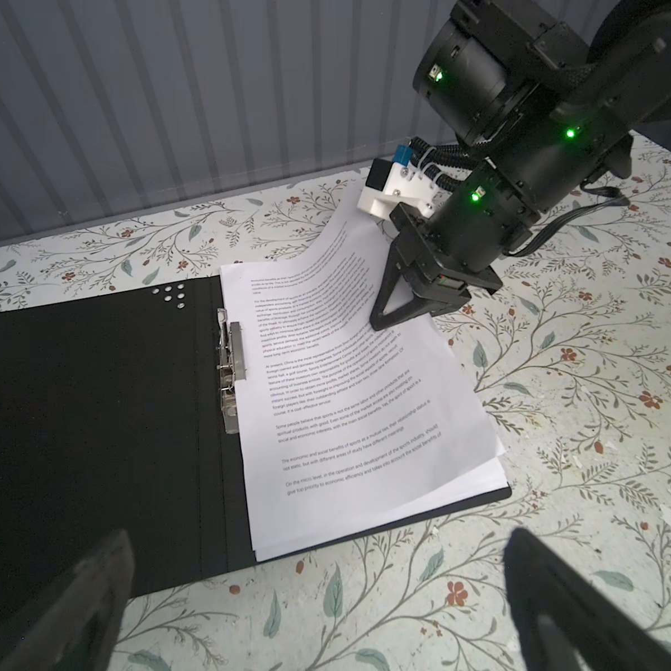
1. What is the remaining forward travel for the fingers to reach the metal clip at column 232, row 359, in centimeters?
27.0 cm in the pointing direction.
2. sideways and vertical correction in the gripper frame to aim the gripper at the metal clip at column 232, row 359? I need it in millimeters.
Move the gripper 81 mm left and 103 mm down.
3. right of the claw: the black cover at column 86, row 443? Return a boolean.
False
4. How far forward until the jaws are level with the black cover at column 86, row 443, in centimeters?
Around 20.7 cm forward.
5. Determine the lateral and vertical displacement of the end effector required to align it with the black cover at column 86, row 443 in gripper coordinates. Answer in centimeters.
Go 20.6 cm left and 14.8 cm down.
